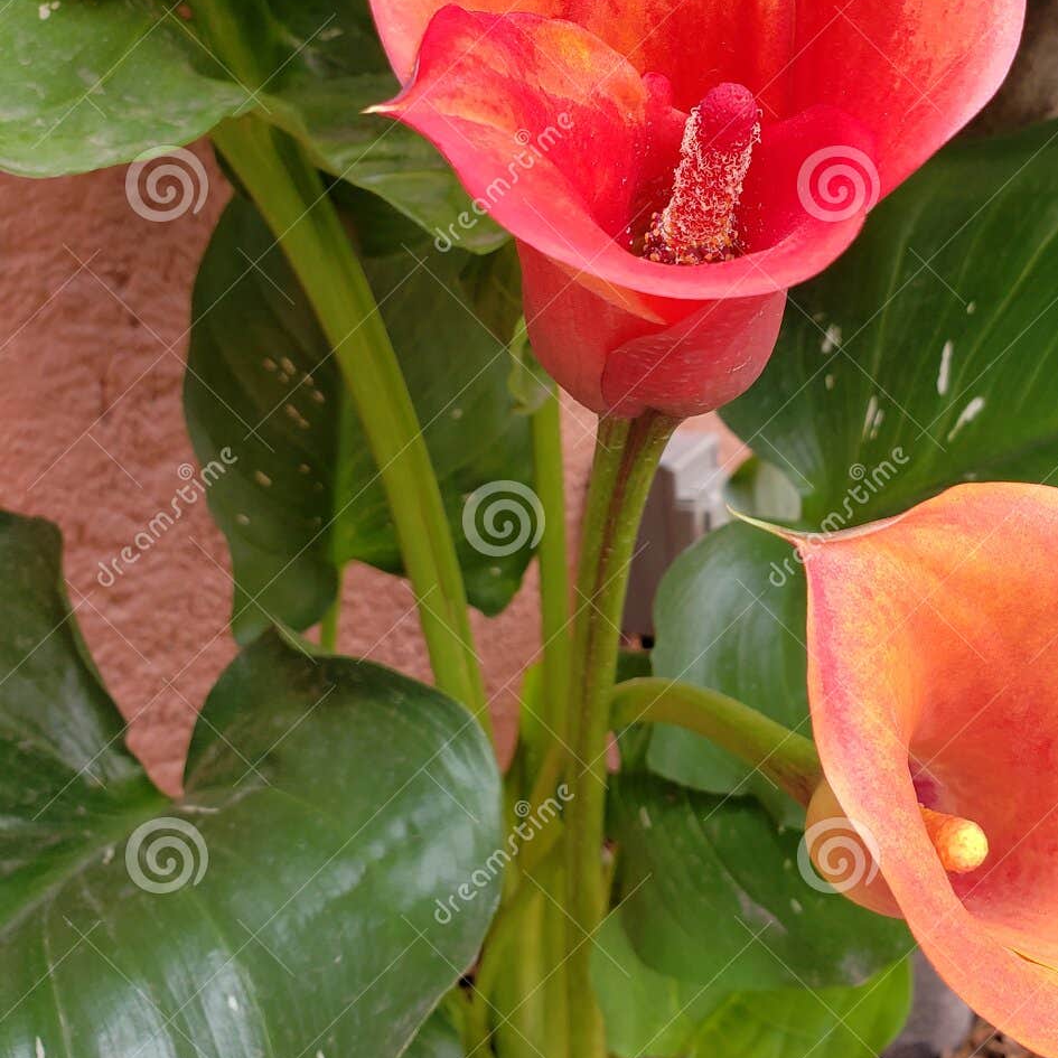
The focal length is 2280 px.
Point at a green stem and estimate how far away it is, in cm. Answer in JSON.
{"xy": [592, 726], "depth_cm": 41.8}
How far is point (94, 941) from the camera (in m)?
0.375
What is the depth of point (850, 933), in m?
0.438
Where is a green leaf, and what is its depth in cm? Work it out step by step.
Position in the image: (320, 439)
Opposite edges: (203, 262), (498, 610)
Size in pixels = √((498 − 203)² + (610 − 262)²) = 456 px
Real size ≈ 10.1 cm
Distance from the camera = focal length × real size / size in pixels = 2280 × 10.1 / 456 = 50.5 cm
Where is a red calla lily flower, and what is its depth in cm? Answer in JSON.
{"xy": [680, 11], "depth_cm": 33.8}
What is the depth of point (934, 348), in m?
0.462
